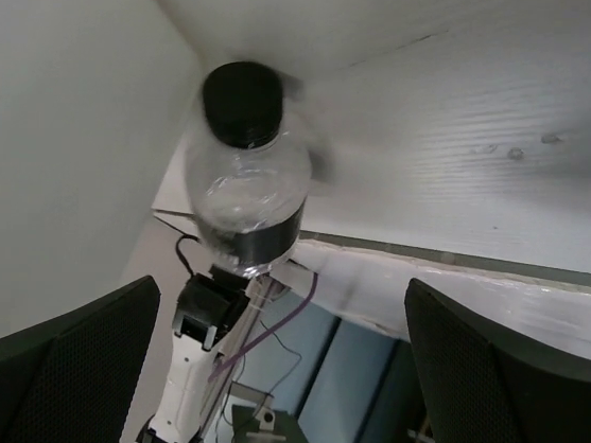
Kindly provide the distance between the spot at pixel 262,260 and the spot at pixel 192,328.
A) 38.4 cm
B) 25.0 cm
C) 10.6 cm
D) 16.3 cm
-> A)
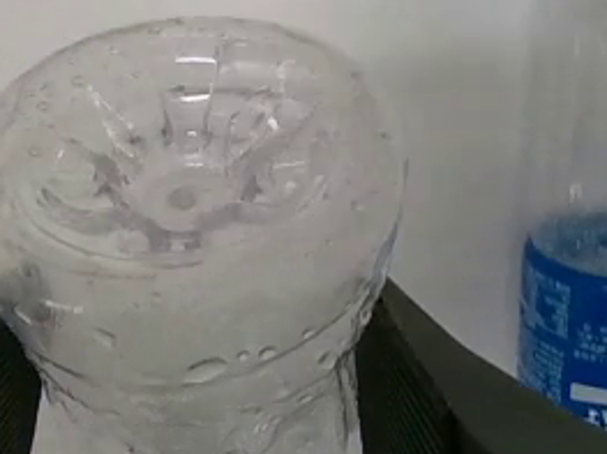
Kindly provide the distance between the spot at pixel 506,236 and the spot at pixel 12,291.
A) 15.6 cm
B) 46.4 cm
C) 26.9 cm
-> C)
